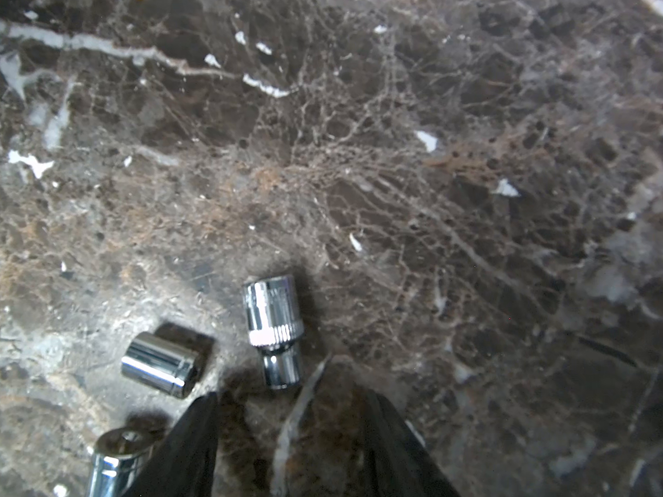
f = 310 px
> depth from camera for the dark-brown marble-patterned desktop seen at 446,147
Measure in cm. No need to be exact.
Its depth is about 10 cm.
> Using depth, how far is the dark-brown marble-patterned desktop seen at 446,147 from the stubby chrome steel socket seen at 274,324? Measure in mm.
roughly 78 mm
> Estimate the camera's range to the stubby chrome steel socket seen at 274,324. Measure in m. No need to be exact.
I'd estimate 0.09 m.
